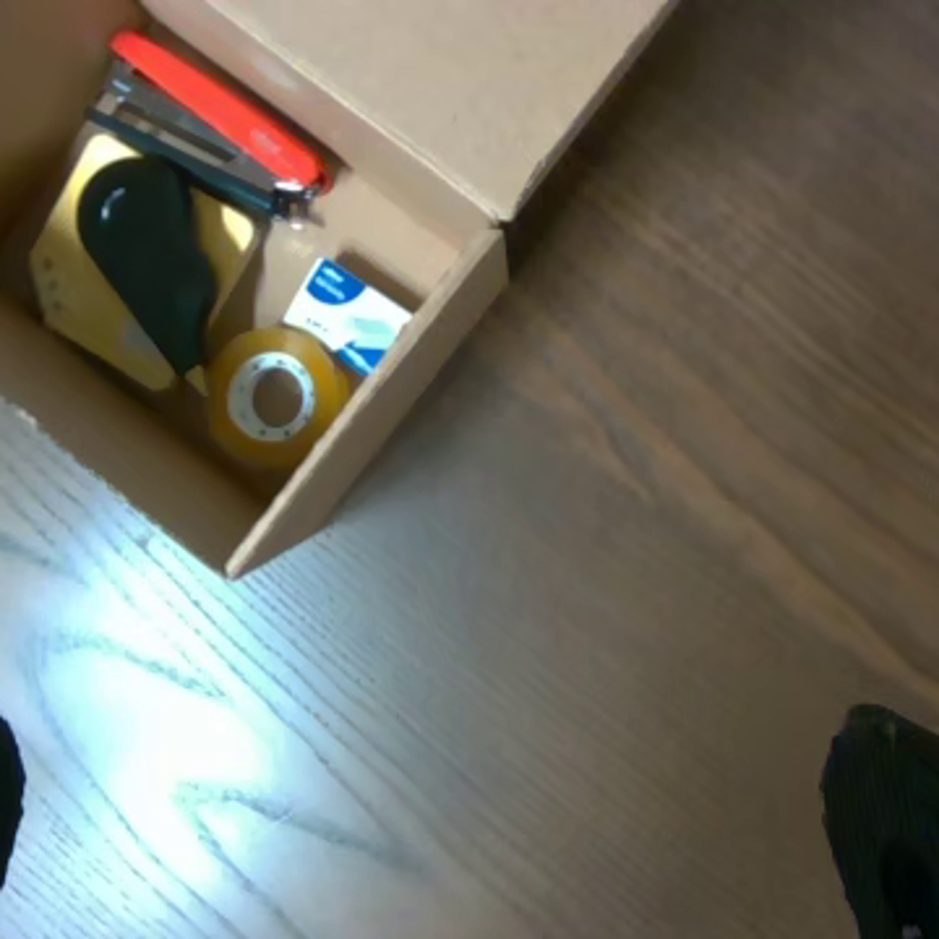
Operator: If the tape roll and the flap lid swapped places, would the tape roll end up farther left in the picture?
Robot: No.
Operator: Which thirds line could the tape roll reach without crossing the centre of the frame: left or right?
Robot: Left.
